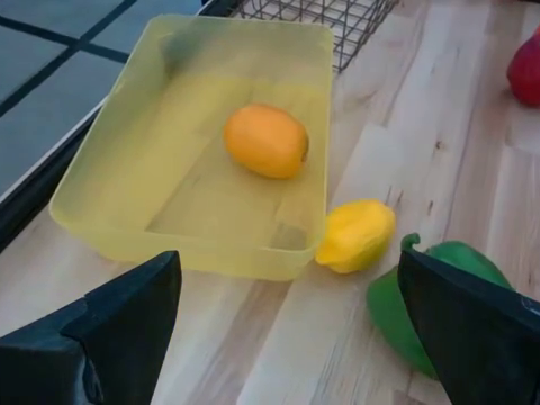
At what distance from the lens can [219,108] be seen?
391 millimetres

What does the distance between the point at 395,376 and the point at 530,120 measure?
1.011 ft

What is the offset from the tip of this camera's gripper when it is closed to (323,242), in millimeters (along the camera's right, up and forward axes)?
(32, -9, 155)

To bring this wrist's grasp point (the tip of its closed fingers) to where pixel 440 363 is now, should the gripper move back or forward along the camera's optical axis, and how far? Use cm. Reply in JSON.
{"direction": "back", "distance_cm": 2.2}

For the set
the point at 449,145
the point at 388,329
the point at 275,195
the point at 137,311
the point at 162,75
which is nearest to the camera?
the point at 137,311

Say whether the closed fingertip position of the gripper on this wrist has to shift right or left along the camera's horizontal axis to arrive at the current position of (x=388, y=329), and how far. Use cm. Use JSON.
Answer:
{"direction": "right", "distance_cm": 6.8}

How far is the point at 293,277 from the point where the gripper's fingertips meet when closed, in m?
0.174

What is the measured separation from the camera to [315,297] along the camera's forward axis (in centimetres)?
27.7

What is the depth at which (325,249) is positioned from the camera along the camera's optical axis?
264 millimetres

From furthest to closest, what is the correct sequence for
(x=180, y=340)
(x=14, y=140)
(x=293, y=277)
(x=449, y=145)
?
(x=14, y=140)
(x=449, y=145)
(x=293, y=277)
(x=180, y=340)

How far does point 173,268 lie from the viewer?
3.82 inches

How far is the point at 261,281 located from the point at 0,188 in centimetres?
150.4

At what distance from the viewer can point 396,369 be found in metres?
0.250

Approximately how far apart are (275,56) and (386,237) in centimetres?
23.5

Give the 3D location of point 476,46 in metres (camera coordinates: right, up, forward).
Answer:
(0.255, 0.193, 0.459)

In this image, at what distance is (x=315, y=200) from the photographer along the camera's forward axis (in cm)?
32.5

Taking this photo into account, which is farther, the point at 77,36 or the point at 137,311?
the point at 77,36

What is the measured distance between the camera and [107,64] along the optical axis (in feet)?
5.895

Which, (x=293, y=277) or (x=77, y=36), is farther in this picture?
(x=77, y=36)

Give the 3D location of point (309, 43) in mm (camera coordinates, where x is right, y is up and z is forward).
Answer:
(40, 162, 374)

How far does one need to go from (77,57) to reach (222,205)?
1.933 meters

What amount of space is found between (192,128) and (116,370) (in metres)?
0.328

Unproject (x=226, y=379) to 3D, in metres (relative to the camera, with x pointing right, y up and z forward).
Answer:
(-0.030, -0.120, 0.244)

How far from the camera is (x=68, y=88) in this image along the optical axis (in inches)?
66.82

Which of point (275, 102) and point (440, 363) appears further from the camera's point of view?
point (275, 102)

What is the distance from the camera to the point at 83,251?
0.295 metres

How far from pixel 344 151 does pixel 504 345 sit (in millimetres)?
304
